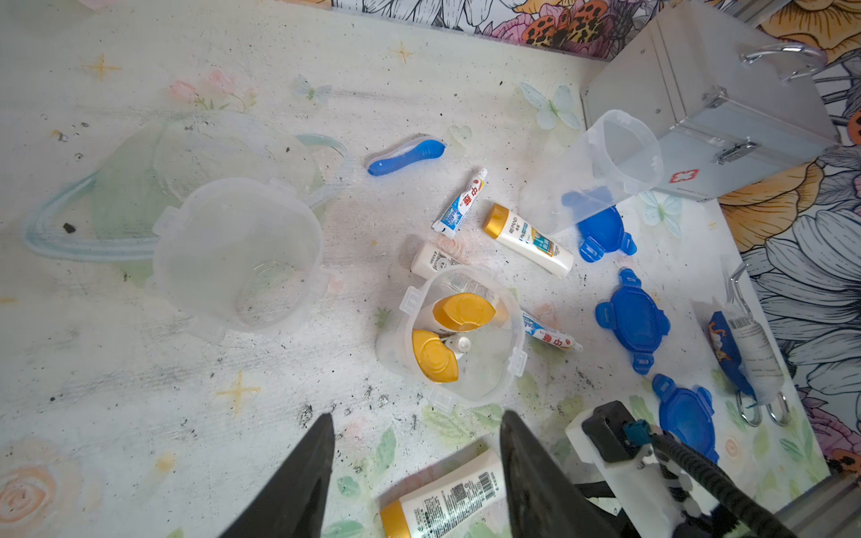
The horizontal offset in the image from the tool tip to the toothpaste tube at [452, 217] is 3.7 centimeters right.
